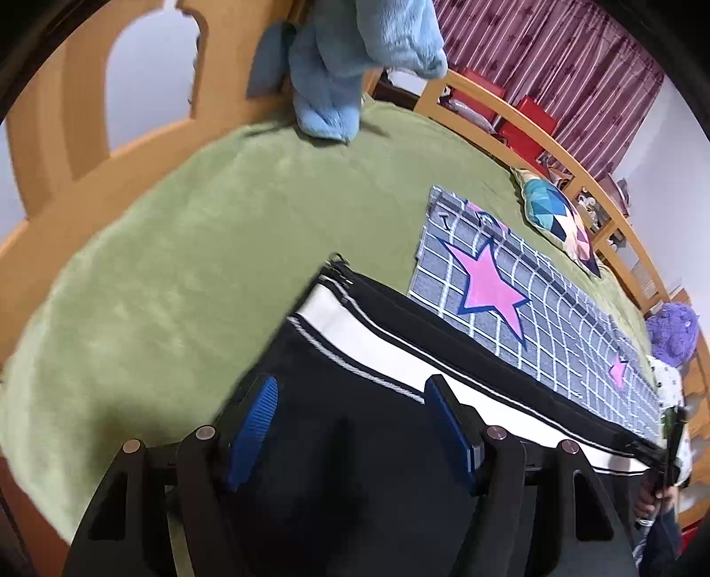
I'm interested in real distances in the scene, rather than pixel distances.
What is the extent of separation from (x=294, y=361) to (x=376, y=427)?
69 mm

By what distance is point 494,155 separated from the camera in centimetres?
78.7

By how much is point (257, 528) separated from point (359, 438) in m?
0.086

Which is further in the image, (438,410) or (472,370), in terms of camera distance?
(472,370)

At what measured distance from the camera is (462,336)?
0.785 ft

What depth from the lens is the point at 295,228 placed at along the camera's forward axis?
10.85 inches

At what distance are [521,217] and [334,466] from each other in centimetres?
72.8

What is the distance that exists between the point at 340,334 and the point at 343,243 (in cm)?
13.0

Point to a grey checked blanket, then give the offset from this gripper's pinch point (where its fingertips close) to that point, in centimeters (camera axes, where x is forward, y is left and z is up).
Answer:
[524, 284], offset (25.6, -28.8, 7.5)

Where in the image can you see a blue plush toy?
(355,61)

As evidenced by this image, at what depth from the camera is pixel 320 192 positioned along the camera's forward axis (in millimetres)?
329

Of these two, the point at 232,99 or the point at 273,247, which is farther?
the point at 232,99

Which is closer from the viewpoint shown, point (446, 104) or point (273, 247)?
point (273, 247)

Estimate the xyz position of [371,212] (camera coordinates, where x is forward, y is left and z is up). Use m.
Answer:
(0.342, -0.027, 0.126)

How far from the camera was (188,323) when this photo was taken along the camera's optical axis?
0.176 metres

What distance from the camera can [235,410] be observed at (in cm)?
8.5

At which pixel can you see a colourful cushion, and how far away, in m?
(559,218), 0.571 m

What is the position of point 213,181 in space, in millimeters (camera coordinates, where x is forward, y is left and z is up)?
(270, 163, 151)

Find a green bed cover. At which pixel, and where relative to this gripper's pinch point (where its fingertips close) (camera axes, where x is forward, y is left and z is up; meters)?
(186,248), offset (0.079, 0.147, 0.089)

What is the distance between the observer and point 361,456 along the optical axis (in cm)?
15.1

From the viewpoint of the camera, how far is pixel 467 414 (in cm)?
8.3

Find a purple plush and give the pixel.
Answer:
[674, 328]
